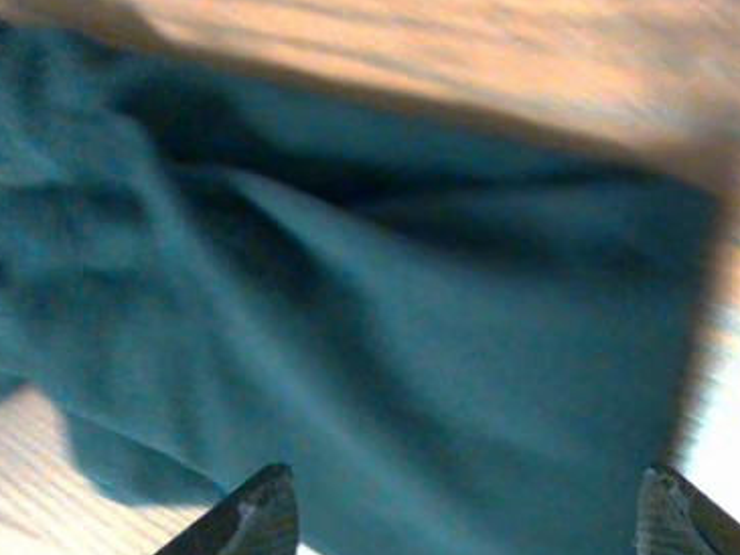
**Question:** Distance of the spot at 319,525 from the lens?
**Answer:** The camera sees the spot at 319,525 at a depth of 20.6 cm.

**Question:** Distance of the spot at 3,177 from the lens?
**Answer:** The camera sees the spot at 3,177 at a depth of 30.0 cm.

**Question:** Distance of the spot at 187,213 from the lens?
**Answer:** The camera sees the spot at 187,213 at a depth of 21.8 cm.

